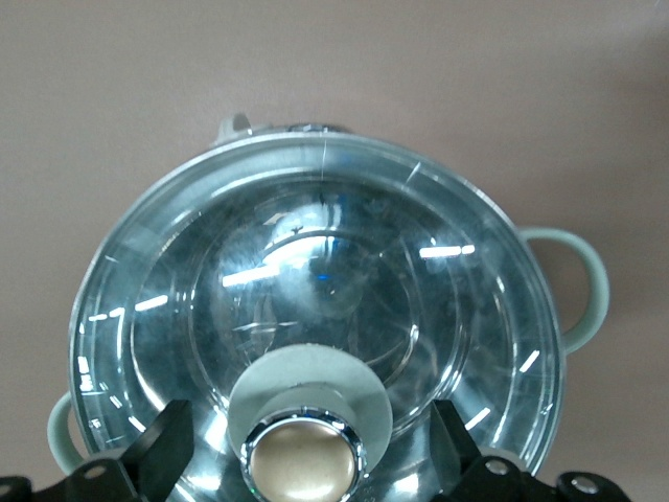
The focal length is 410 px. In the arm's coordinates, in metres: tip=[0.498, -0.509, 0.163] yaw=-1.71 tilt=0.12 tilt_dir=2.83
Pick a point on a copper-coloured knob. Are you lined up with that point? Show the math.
Copper-coloured knob: pixel (304, 460)
Where the gripper would land: (312, 408)
Gap right in the image ≈ 0.000 m
Gap up in the image ≈ -0.004 m
Image right, in the arm's axes = (cos(yaw), sin(yaw)) = (cos(-1.71), sin(-1.71)) = (-0.139, -0.990)
Image up, in the arm's axes = (-sin(yaw), cos(yaw)) = (0.990, -0.139)
Move = gap right × image right + gap up × image up = 0.000 × (-0.139, -0.990) + (-0.004) × (0.990, -0.139) = (-0.004, 0.001) m
Target = tip + move = (0.498, -0.509) + (-0.004, 0.001) = (0.494, -0.508) m
Distance to move = √((-0.004)² + 0.001²) = 0.004 m
Lined up (within 0.02 m)? 0.004 < 0.02, so yes
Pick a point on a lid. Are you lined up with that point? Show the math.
Lid: pixel (315, 272)
Where the gripper would land: (312, 408)
Gap right in the image ≈ -0.002 m
Gap up in the image ≈ 0.042 m
Image right, in the arm's axes = (cos(yaw), sin(yaw)) = (cos(-1.71), sin(-1.71)) = (-0.139, -0.990)
Image up, in the arm's axes = (-sin(yaw), cos(yaw)) = (0.990, -0.139)
Move = gap right × image right + gap up × image up = -0.002 × (-0.139, -0.990) + 0.042 × (0.990, -0.139) = (0.042, -0.004) m
Target = tip + move = (0.498, -0.509) + (0.042, -0.004) = (0.540, -0.513) m
Distance to move = √(0.042² + (-0.004)²) = 0.042 m
Lined up (within 0.02 m)? 0.042 ≥ 0.02, so no
